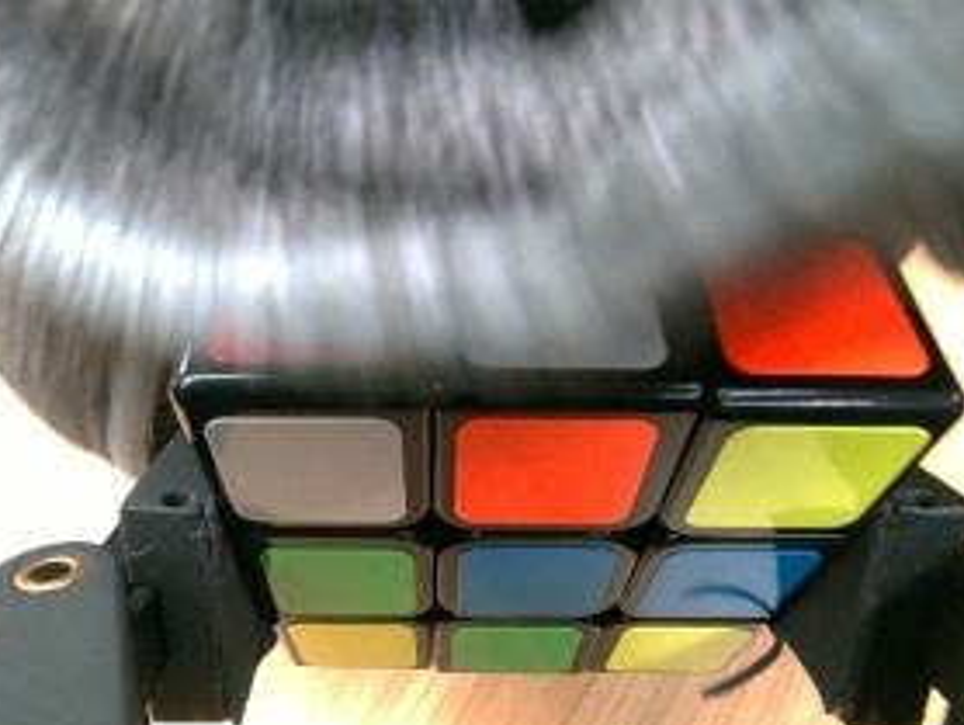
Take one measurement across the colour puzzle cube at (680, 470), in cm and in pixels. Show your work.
Actual size ≈ 7.1 cm
Edges: (233, 537), (940, 432)
Size in the image = √((940 - 233)² + (537 - 432)²) = 715 px
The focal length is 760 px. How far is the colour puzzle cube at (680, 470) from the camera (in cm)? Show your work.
Distance = focal length × actual size / size in the image = 760 × 7.1 / 715 = 7.5 cm
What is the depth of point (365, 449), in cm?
7.3
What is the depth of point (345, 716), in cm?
16.5
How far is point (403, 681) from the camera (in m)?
0.168
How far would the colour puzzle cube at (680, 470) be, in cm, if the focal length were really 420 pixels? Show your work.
Distance = focal length × actual size / size in the image = 420 × 7.1 / 715 = 4.2 cm
